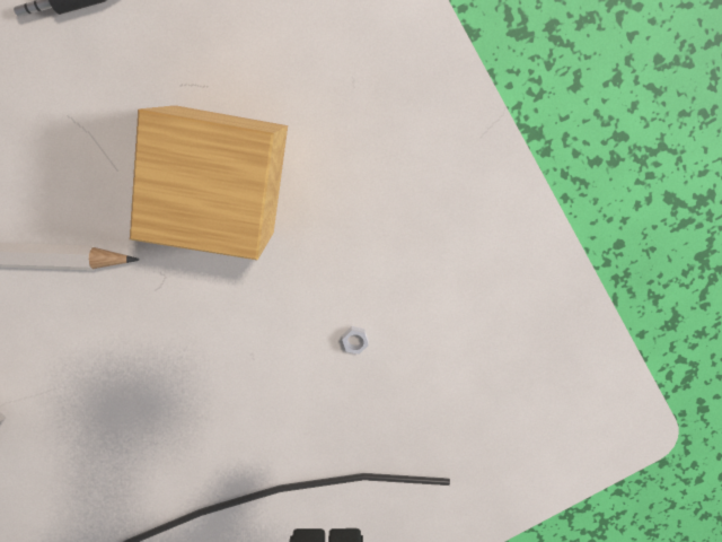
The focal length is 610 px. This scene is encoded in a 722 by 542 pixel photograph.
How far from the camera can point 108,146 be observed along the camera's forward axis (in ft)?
0.768

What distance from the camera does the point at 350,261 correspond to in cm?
24.7

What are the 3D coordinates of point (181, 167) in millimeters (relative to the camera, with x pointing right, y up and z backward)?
(-56, 33, -195)

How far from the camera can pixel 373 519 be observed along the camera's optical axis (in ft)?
0.927

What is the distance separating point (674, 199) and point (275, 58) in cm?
16.5

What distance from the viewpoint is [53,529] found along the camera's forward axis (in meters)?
0.283

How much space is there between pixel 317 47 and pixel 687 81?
0.459 feet

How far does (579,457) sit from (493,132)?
0.494ft

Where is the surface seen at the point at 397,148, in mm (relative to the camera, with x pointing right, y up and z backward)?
(14, 47, -235)

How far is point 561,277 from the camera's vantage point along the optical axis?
0.819ft

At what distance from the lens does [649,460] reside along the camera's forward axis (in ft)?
0.900

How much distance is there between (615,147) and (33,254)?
0.227 meters

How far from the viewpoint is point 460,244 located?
0.805 ft

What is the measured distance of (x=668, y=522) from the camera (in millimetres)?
286
